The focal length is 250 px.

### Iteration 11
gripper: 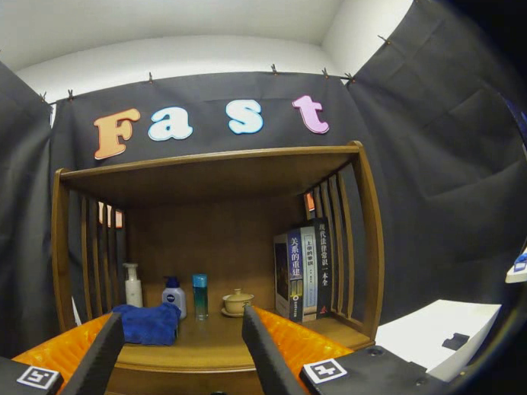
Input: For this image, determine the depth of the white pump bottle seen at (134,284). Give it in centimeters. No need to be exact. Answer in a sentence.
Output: The camera is separated from the white pump bottle seen at (134,284) by 56 centimeters.
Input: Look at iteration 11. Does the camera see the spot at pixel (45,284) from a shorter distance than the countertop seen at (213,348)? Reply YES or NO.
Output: NO.

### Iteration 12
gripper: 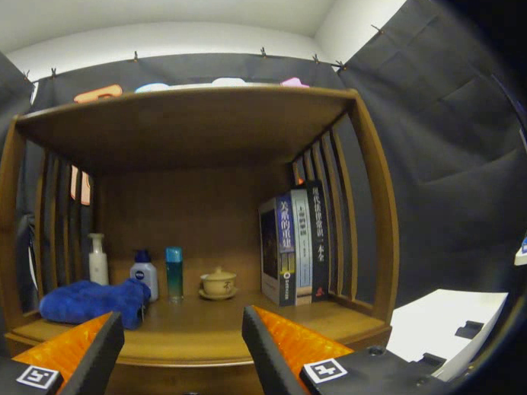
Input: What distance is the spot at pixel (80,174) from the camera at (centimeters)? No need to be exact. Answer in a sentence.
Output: The range from the camera to the spot at pixel (80,174) is 48 centimeters.
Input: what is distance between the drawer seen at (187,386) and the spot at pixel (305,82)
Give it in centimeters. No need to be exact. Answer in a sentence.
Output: Measured in 3D, the distance from the drawer seen at (187,386) to the spot at pixel (305,82) is 154 centimeters.
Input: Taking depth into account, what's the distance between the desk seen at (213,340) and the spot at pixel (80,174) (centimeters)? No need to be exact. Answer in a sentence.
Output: The desk seen at (213,340) and the spot at pixel (80,174) sit about 52 centimeters from each other.

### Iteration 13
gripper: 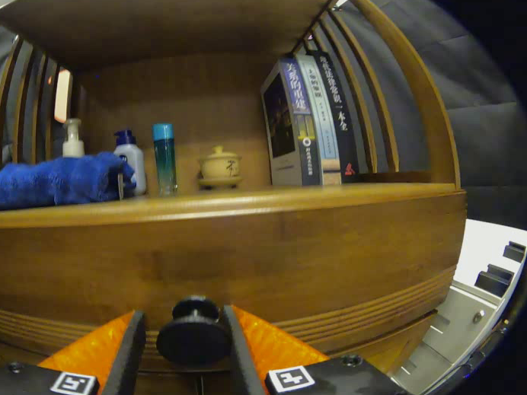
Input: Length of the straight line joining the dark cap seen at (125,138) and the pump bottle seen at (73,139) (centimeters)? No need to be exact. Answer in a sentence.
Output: Between the dark cap seen at (125,138) and the pump bottle seen at (73,139), the distance is 11 centimeters.
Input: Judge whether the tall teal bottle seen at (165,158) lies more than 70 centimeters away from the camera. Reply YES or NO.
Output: NO.
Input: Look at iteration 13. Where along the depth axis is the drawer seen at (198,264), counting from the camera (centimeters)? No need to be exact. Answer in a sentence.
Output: The distance from the camera to the drawer seen at (198,264) is 15 centimeters.
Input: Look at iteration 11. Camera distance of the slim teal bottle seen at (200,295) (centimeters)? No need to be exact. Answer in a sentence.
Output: The picture puts the slim teal bottle seen at (200,295) at a depth of 60 centimeters.
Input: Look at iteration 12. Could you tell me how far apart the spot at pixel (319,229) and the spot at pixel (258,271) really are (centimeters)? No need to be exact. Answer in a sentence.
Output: In the real scene, the spot at pixel (319,229) and the spot at pixel (258,271) are separated by 24 centimeters, point to point.
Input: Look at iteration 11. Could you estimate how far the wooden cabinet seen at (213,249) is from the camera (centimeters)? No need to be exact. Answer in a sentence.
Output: The depth at the wooden cabinet seen at (213,249) is 71 centimeters.
